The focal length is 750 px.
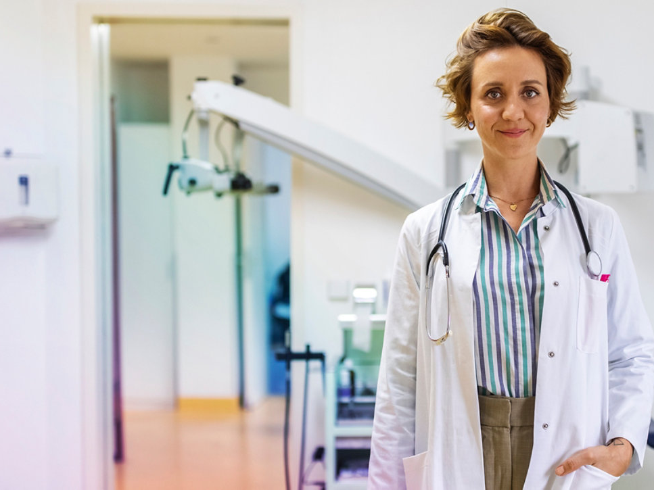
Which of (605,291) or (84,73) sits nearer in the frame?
(605,291)

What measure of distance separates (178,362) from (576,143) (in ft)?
7.77

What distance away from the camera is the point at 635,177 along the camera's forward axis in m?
2.47

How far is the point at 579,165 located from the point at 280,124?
1.02m

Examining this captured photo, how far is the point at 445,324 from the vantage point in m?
1.17

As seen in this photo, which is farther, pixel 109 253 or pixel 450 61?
pixel 109 253

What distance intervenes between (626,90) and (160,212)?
7.15 feet

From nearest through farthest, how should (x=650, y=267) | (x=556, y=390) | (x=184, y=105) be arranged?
(x=556, y=390) < (x=650, y=267) < (x=184, y=105)

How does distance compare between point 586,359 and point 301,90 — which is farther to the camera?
point 301,90

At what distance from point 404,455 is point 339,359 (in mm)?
1606

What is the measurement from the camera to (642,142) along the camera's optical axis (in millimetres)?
2558

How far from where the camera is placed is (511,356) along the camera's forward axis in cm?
115

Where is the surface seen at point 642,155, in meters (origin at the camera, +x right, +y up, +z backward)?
(1.10, 0.31, -2.56)

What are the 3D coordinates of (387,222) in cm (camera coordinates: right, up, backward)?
(24, 9, -289)

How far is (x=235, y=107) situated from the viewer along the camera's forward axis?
2507 mm

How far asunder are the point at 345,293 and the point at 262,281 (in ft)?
2.05

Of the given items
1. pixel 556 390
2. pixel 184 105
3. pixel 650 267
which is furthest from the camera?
pixel 184 105

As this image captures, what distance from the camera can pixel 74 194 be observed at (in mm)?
2969

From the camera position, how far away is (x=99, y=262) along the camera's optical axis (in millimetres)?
3035

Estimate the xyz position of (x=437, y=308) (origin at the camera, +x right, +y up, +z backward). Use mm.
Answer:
(175, -101, -1184)

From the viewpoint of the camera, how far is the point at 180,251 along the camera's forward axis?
3720mm

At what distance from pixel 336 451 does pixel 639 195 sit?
4.78 feet

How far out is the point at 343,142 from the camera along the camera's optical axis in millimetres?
2592
